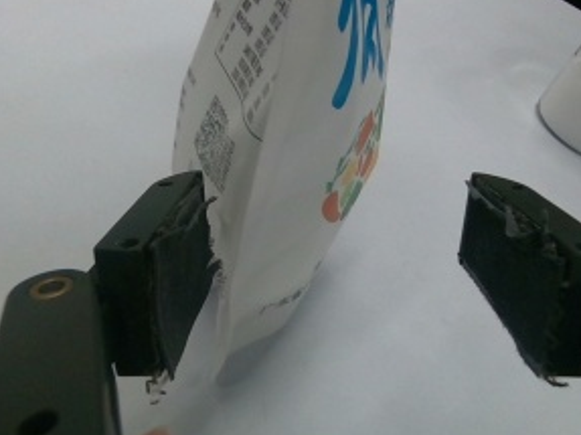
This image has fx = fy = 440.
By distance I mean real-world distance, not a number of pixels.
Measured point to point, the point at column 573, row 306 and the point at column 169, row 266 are 2.8 inches apart.
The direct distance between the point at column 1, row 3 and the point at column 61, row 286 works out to 10.0 inches.
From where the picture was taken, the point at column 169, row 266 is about 3.1 inches away.
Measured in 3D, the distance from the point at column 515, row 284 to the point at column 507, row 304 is 0.2 inches.
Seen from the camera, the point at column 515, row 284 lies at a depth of 3.4 inches.
